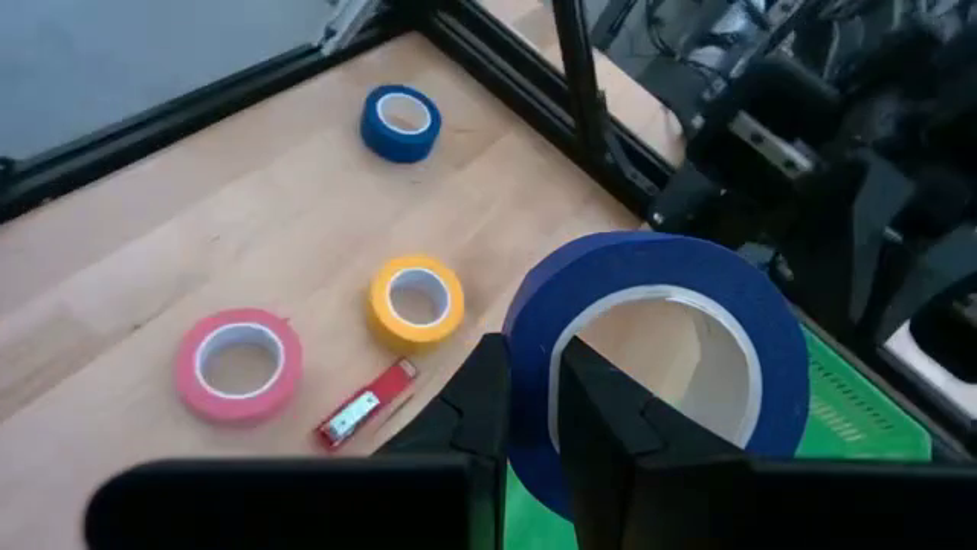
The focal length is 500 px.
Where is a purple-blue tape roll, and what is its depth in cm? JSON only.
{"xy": [622, 266], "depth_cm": 10.2}
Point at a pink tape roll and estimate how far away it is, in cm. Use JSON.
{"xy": [232, 327], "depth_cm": 26.5}
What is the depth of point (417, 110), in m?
0.397
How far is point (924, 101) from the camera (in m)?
0.215
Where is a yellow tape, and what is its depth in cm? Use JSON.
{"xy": [412, 272], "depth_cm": 32.6}
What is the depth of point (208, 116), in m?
0.349
